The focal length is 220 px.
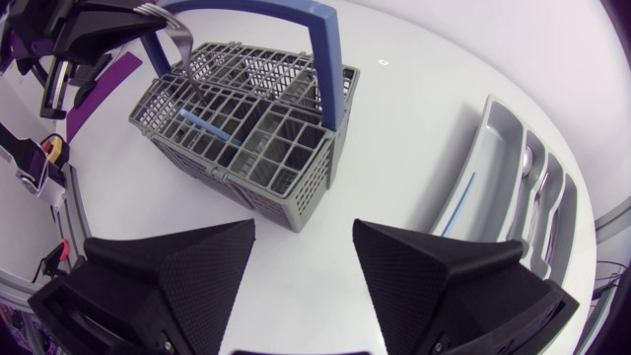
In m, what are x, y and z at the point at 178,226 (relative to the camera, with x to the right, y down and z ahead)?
(-0.169, 0.080, 0.256)

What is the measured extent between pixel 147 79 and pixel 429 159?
632 mm

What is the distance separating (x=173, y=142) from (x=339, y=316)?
0.24 m

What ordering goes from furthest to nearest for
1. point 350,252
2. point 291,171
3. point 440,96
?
point 440,96 → point 350,252 → point 291,171

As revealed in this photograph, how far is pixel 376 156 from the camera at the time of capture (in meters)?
0.29

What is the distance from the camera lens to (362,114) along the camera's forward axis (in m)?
0.33

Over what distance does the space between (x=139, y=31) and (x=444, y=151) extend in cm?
38.0

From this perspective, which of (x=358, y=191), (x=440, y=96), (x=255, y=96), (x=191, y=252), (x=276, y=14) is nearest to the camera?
(x=191, y=252)

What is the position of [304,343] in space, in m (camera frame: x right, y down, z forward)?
(-0.002, 0.191, 0.186)

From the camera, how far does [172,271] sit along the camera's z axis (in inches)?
1.65

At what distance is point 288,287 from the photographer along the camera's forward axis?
219 mm

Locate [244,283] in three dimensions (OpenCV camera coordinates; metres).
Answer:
(-0.070, 0.132, 0.222)

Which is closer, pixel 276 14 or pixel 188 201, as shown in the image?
pixel 276 14

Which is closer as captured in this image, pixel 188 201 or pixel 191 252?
pixel 191 252

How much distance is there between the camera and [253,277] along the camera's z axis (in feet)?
0.74

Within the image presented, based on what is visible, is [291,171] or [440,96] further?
[440,96]

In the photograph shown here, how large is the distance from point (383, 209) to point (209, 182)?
21.0 cm

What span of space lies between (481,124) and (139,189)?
0.53m

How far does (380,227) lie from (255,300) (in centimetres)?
19.5

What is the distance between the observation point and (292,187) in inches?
5.82

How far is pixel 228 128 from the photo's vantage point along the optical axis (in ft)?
0.59

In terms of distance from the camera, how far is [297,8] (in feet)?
0.32

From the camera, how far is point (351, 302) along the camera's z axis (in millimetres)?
206
